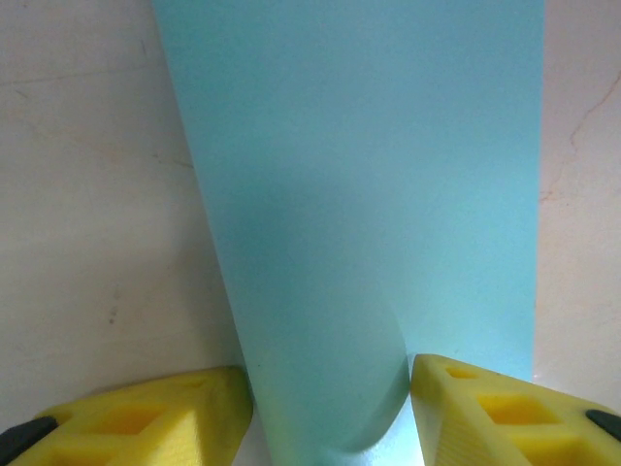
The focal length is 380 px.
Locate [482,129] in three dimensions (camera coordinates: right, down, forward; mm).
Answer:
(42, -25, 93)

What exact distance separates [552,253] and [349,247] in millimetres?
70

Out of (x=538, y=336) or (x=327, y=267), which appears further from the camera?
(x=538, y=336)

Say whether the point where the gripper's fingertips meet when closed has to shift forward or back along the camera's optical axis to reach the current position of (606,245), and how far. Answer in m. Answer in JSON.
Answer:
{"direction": "forward", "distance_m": 0.028}

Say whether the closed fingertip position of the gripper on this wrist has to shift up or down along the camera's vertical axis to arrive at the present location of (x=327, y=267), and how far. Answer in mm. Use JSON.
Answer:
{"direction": "up", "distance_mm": 27}

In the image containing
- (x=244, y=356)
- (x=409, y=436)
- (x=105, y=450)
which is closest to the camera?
(x=105, y=450)

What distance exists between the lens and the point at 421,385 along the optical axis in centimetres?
8.5

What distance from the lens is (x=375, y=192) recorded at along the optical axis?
0.09 m

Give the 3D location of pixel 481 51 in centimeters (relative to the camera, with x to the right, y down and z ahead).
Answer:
(3.9, -4.2, 8.7)

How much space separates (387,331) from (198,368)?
4.7 centimetres

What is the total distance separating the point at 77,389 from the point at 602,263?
5.98 inches

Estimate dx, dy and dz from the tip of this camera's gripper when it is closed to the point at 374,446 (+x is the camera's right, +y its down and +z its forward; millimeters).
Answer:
(16, 24, 10)

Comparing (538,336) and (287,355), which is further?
(538,336)

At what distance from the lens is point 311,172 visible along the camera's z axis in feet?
0.26

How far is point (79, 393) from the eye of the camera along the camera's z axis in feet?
0.26

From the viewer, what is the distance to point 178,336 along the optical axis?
0.08 metres

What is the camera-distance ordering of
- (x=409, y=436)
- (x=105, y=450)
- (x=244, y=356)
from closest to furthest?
(x=105, y=450) → (x=244, y=356) → (x=409, y=436)

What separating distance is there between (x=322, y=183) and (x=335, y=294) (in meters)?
0.03

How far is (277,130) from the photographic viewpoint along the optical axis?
7.7 centimetres

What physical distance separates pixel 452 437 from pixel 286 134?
6.5 centimetres

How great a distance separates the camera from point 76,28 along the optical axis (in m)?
0.06

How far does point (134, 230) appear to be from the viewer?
73 millimetres

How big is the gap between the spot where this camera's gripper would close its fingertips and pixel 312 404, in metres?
0.007

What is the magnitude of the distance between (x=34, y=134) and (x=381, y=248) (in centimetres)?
7.2

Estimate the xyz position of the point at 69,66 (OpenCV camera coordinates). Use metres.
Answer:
(-0.040, -0.028, 0.063)

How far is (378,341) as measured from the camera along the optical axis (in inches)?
3.80
